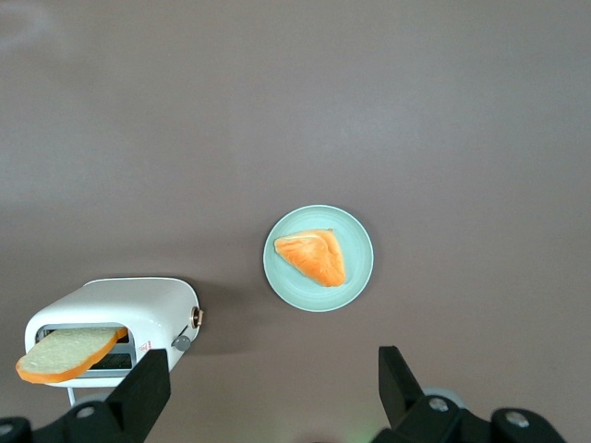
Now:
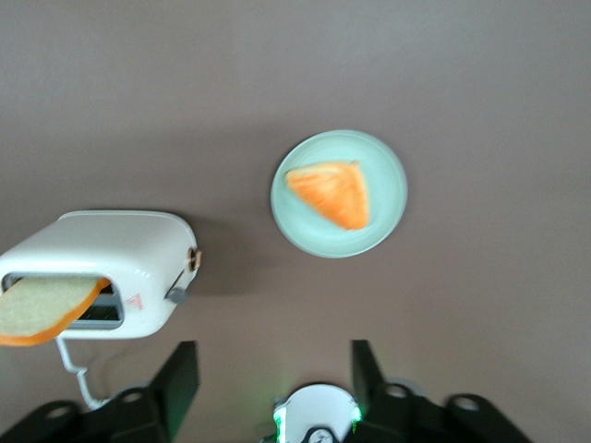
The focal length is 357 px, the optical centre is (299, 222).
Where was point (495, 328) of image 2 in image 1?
[473, 377]
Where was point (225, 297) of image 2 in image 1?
[224, 355]
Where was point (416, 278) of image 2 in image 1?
[393, 330]
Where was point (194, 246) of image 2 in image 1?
[197, 306]
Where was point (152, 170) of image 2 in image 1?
[165, 242]
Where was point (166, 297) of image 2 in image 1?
[173, 345]
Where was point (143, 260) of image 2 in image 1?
[155, 312]
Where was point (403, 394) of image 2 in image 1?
on the gripper
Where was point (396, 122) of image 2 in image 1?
[360, 197]
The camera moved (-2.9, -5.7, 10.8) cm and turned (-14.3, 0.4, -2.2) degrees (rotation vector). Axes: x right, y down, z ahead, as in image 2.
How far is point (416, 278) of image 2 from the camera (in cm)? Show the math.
In image 1: (393, 330)
Lens distortion: small
Corrected for the turn = (393, 330) rotated by (14.3, -0.4, 2.2) degrees = (384, 241)
Parallax in y = 241 - 278 = -37 px
Pixels from centre = 241 - 222 = 19 px
Depth = (focal length * move down - pixels from centre * move ahead) / parallax = (357 * (-5.7) - 19 * 10.8) / (-37) = (-2034.9 - 205.2) / (-37) = -2240.1 / (-37) = 60.5 cm
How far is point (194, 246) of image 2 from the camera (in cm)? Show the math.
In image 1: (197, 306)
Lens distortion: small
Corrected for the turn = (197, 306) rotated by (14.3, -0.4, 2.2) degrees = (196, 212)
Parallax in y = 212 - 246 = -34 px
Pixels from centre = 212 - 222 = -10 px
Depth = (focal length * move down - pixels from centre * move ahead) / parallax = (357 * (-5.7) - (-10) * 10.8) / (-34) = (-2034.9 - (-108)) / (-34) = -1926.9 / (-34) = 56.7 cm
